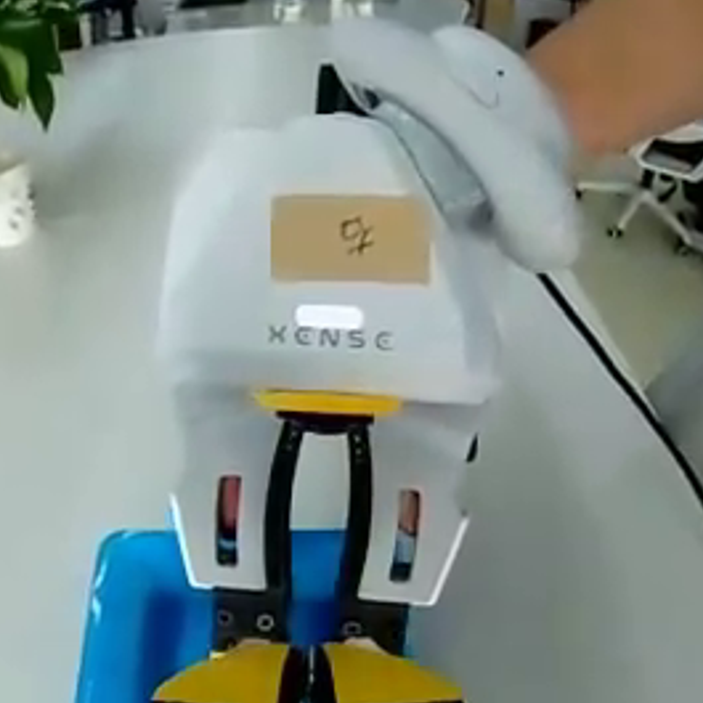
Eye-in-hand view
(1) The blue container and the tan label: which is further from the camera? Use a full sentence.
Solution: Of the blue container and the tan label, the more remote from the camera is the blue container.
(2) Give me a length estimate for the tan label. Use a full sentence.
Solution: Judging from the image, the tan label is about 2.6 cm long.
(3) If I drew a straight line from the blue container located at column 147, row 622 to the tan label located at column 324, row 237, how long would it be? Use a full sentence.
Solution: The actual distance between the blue container located at column 147, row 622 and the tan label located at column 324, row 237 is close to 21.1 cm.
